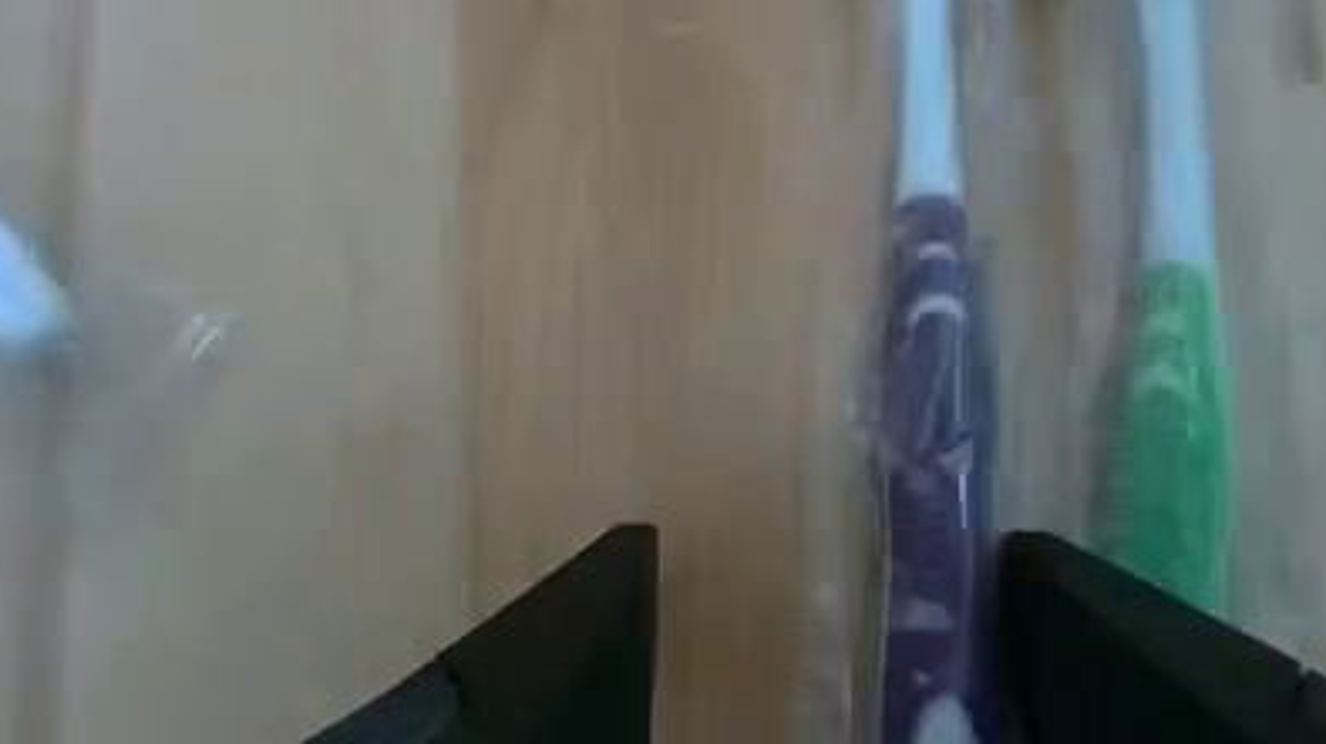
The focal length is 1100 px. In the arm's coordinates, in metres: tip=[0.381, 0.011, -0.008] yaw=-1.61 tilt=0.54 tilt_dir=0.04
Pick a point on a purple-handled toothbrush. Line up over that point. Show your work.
Purple-handled toothbrush: at (933, 365)
Spot straight below the gripper: (836, 570)
Error right in the picture ≈ 0.010 m
Error up in the picture ≈ 0.019 m
Picture right, in the arm's axes = (cos(yaw), sin(yaw)) = (cos(-1.61), sin(-1.61)) = (-0.039, -0.999)
Picture up, in the arm's axes = (-sin(yaw), cos(yaw)) = (0.999, -0.039)
Move = error right × picture right + error up × picture up = 0.010 × (-0.039, -0.999) + 0.019 × (0.999, -0.039) = (0.019, -0.011) m
Goal = tip + move = (0.381, 0.011) + (0.019, -0.011) = (0.400, 0.000) m
Distance to move = √(0.019² + (-0.011)²) = 0.022 m
Lined up before moving (within 0.02 m)? 0.022 ≥ 0.02, so no
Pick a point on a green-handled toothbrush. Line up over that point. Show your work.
Green-handled toothbrush: at (1162, 382)
Spot straight below the gripper: (836, 570)
Error right in the picture ≈ 0.033 m
Error up in the picture ≈ 0.018 m
Picture right, in the arm's axes = (cos(yaw), sin(yaw)) = (cos(-1.61), sin(-1.61)) = (-0.039, -0.999)
Picture up, in the arm's axes = (-sin(yaw), cos(yaw)) = (0.999, -0.039)
Move = error right × picture right + error up × picture up = 0.033 × (-0.039, -0.999) + 0.018 × (0.999, -0.039) = (0.017, -0.034) m
Goal = tip + move = (0.381, 0.011) + (0.017, -0.034) = (0.398, -0.023) m
Distance to move = √(0.017² + (-0.034)²) = 0.038 m
Lined up before moving (within 0.02 m)? 0.038 ≥ 0.02, so no
